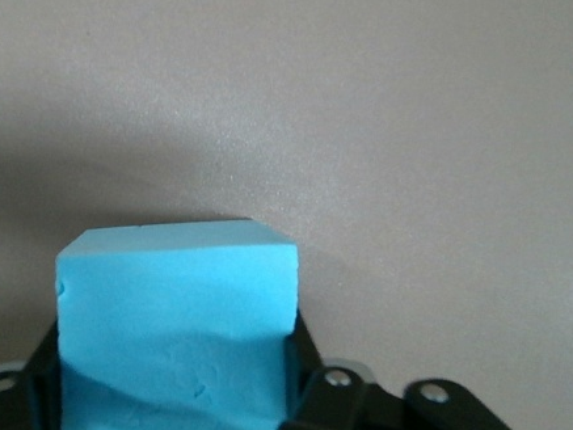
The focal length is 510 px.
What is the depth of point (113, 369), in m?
0.127
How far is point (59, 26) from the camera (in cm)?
18.1
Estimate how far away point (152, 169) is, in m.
0.183
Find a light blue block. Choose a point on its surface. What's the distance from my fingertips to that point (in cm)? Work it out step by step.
Where the fingertips would meet: at (182, 328), depth: about 16.4 cm
Light blue block: at (176, 312), depth: about 12.9 cm
Ahead = object depth - fingertip depth = 12.9 - 16.4 = -3.5 cm
Right of the fingertips: about 0.1 cm
Down from the fingertips: about -1.7 cm
Distance = sqrt(ahead^2 + right^2 + down^2) = sqrt((-3.5)^2 + 0.1^2 + (-1.7)^2) = 3.9 cm
